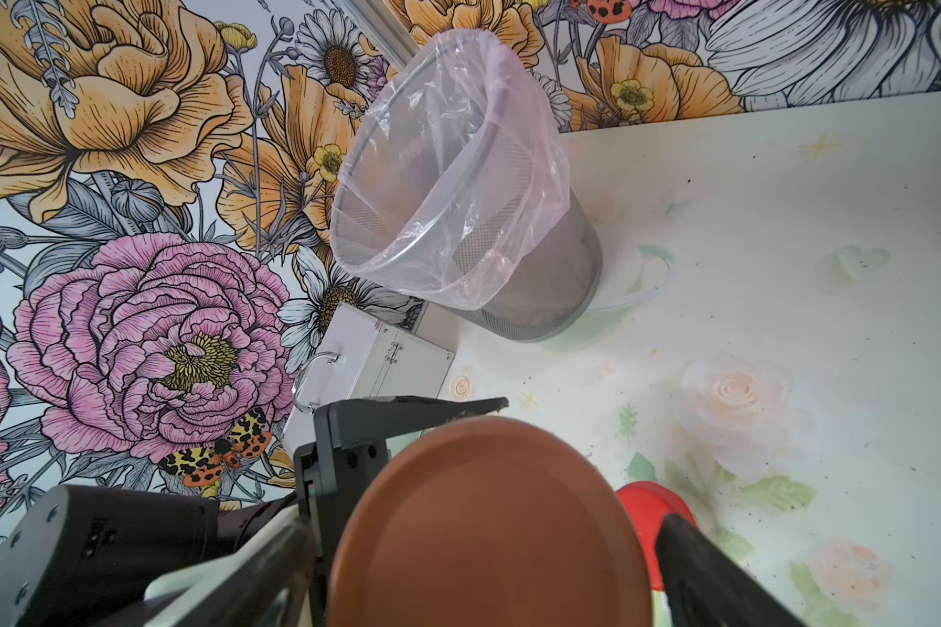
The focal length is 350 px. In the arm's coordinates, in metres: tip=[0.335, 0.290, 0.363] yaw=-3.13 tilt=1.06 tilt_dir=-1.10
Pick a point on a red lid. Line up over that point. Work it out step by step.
Red lid: at (649, 501)
Spot straight below the gripper: (487, 529)
Error right in the picture ≈ -0.018 m (measured in the arm's xy plane; from this camera angle, the point appears right of the landing spot)
Error up in the picture ≈ 0.009 m
Picture right, in the arm's axes = (cos(yaw), sin(yaw)) = (cos(-3.13), sin(-3.13)) = (-1.000, -0.012)
Picture up, in the arm's axes = (-sin(yaw), cos(yaw)) = (0.012, -1.000)
Move = error right × picture right + error up × picture up = -0.018 × (-1.000, -0.012) + 0.009 × (0.012, -1.000) = (0.018, -0.009) m
Goal = tip + move = (0.335, 0.290) + (0.018, -0.009) = (0.353, 0.281) m
Distance to move = √(0.018² + (-0.009)²) = 0.02012 m
Lined up before moving (within 0.02 m)? 0.02012 ≥ 0.02, so no
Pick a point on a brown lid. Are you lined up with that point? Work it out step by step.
Brown lid: at (489, 533)
Spot straight below the gripper: (487, 529)
Error right in the picture ≈ 0.005 m
Error up in the picture ≈ 0.000 m
Picture right, in the arm's axes = (cos(yaw), sin(yaw)) = (cos(-3.13), sin(-3.13)) = (-1.000, -0.012)
Picture up, in the arm's axes = (-sin(yaw), cos(yaw)) = (0.012, -1.000)
Move = error right × picture right + error up × picture up = 0.005 × (-1.000, -0.012) + 0.000 × (0.012, -1.000) = (-0.005, 0.000) m
Goal = tip + move = (0.335, 0.290) + (-0.005, 0.000) = (0.330, 0.290) m
Distance to move = √((-0.005)² + 0.000²) = 0.005 m
Lined up (within 0.02 m)? 0.005 < 0.02, so yes
